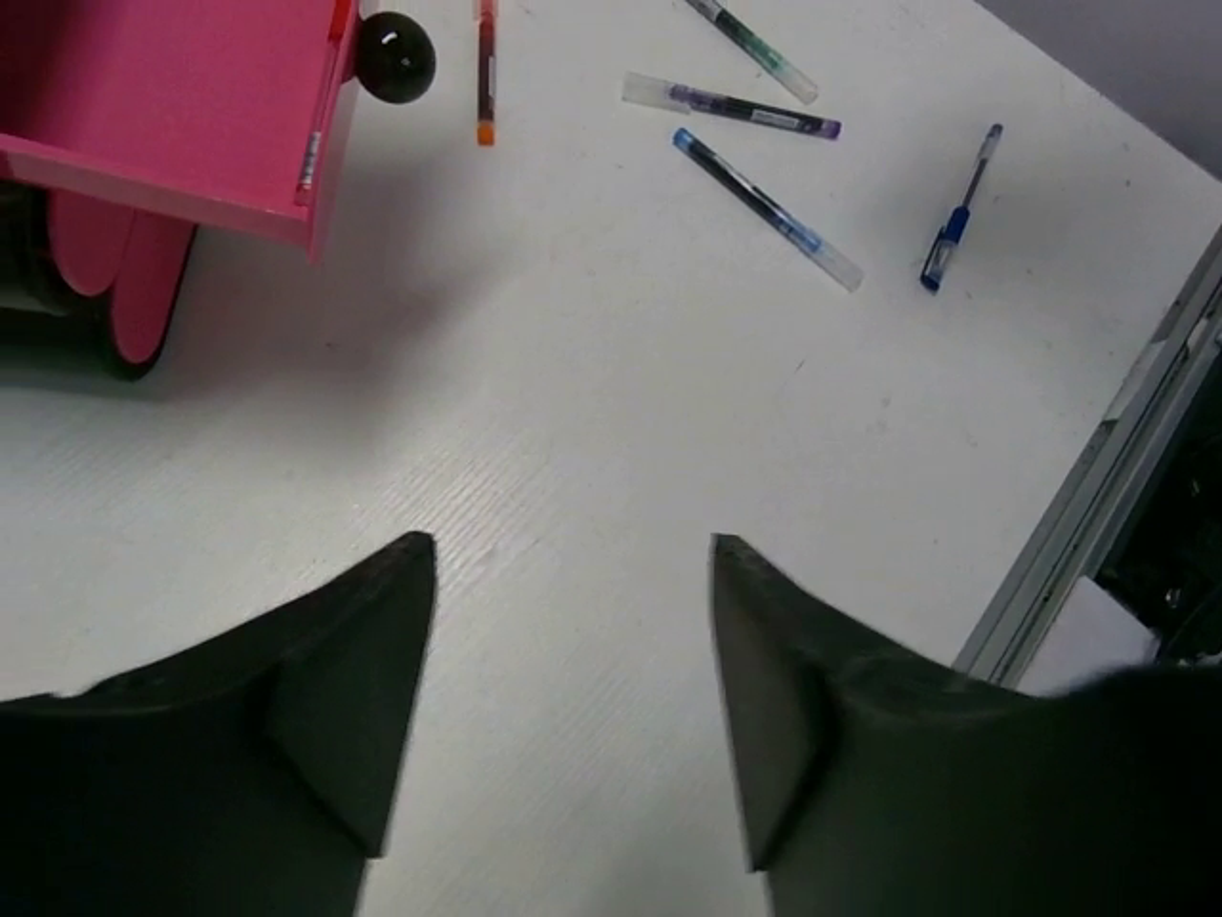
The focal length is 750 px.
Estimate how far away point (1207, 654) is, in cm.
39.3
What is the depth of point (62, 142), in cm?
24.1
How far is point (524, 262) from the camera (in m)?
0.411
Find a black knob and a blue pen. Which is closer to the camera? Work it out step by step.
Black knob: pixel (396, 58), depth: about 26.6 cm
Blue pen: pixel (948, 239), depth: about 46.1 cm
Compare the depths: 26.6 < 46.1
Closer: black knob
